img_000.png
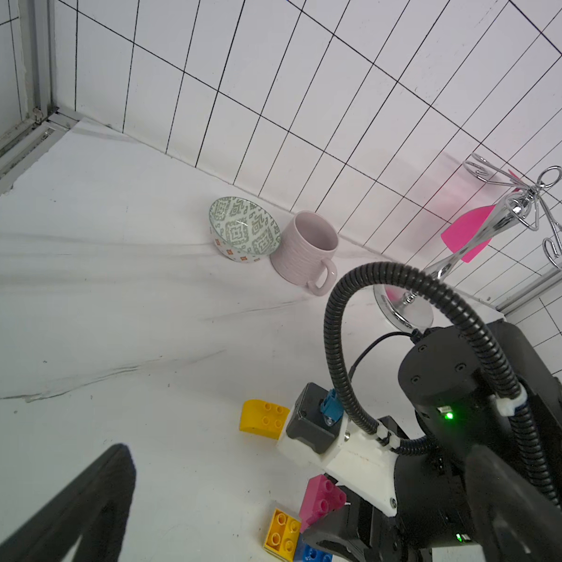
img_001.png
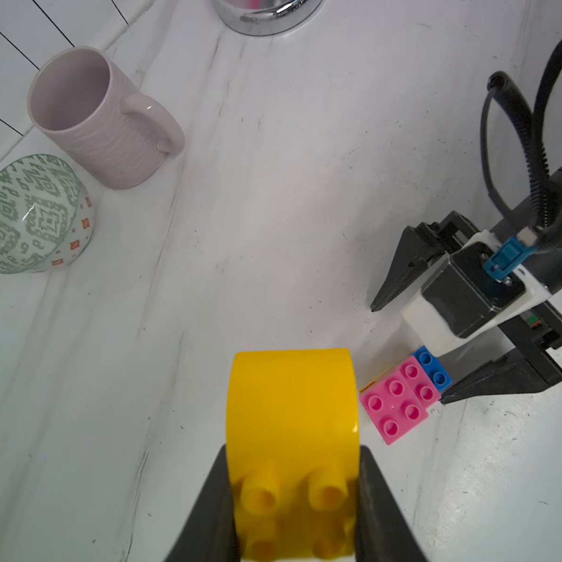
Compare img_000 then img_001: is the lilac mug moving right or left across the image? left
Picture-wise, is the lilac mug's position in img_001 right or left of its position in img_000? left
